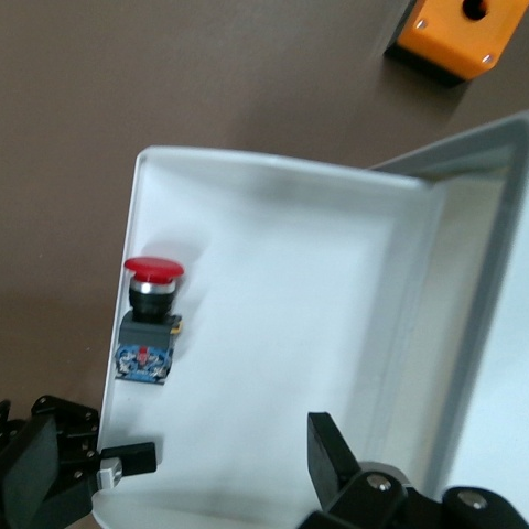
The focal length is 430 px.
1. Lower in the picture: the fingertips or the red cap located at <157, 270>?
The fingertips
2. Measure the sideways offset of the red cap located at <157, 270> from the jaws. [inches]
Left by 0.8in
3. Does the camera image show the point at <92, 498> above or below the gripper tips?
Below
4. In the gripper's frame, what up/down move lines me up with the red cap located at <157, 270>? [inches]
Up by 1.8in
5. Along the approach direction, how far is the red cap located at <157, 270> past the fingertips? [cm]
Roughly 9.5cm
